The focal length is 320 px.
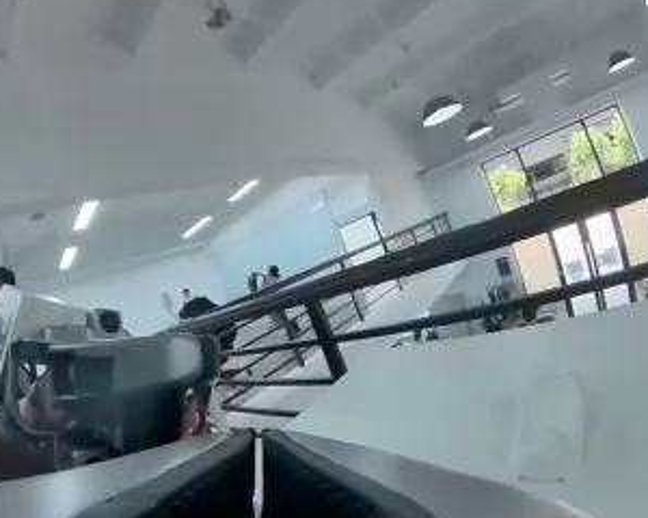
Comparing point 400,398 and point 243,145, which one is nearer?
point 400,398

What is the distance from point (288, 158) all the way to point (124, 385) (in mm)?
4563

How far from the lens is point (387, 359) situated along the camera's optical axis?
924 mm

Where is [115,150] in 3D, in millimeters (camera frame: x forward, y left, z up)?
(2613, 1927, 1068)

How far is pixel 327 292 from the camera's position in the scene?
1.294 meters

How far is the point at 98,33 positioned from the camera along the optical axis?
2.345 metres

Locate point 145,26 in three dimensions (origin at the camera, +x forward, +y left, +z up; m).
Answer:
(2.472, 1.607, 2.281)

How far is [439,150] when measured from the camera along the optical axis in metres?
7.158

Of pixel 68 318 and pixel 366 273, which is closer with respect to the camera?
pixel 68 318

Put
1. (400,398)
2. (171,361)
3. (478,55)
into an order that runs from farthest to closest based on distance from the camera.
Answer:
(478,55), (400,398), (171,361)

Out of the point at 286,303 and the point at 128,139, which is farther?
the point at 128,139

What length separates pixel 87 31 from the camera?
2.243 metres

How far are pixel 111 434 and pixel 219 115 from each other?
4.062 meters

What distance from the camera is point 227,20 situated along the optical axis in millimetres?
2180

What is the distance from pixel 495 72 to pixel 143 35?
247.18 inches

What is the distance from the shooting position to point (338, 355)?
1.402 metres

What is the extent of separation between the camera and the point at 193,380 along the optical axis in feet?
0.492

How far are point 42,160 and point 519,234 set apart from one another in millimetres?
3199

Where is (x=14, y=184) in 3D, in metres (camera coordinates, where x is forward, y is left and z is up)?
(1.867, 2.429, 0.642)

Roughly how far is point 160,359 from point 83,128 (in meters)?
3.292

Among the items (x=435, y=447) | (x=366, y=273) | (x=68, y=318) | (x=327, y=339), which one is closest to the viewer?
(x=68, y=318)

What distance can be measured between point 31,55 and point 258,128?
272.0cm

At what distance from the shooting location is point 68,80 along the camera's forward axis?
7.415 feet
